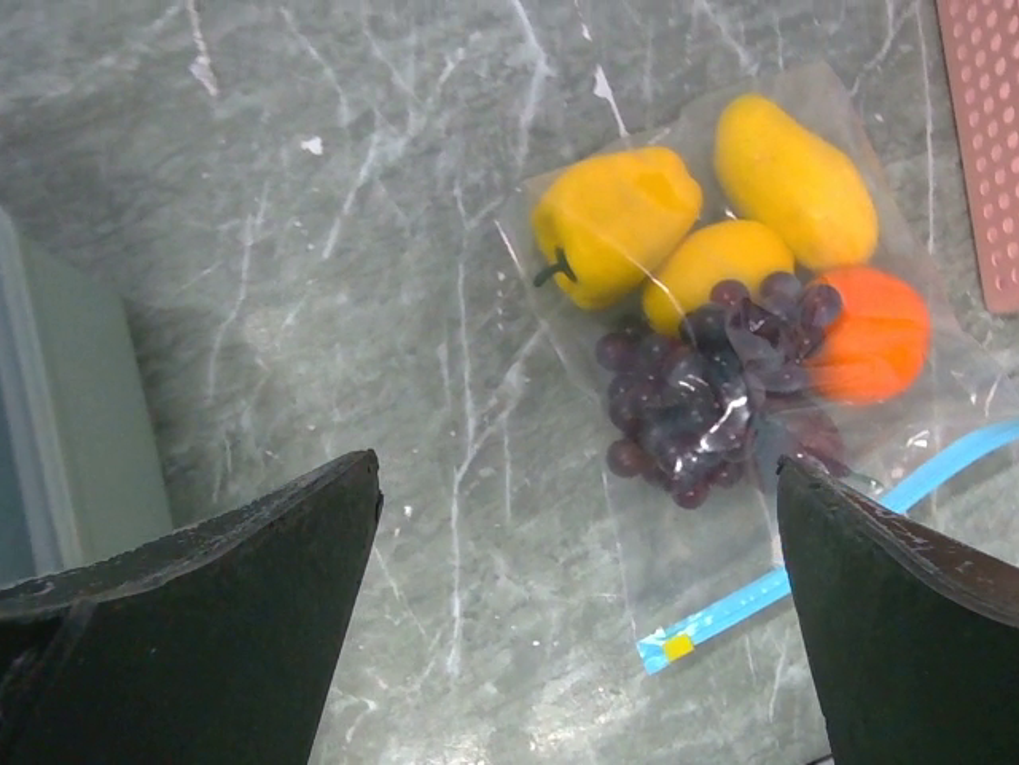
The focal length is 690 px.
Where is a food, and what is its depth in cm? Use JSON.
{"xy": [616, 211], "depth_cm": 34.4}
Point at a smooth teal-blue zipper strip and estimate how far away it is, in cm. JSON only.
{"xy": [672, 641], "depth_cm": 34.3}
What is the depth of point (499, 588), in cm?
38.5
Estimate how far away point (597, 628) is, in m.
0.387
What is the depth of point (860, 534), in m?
0.100
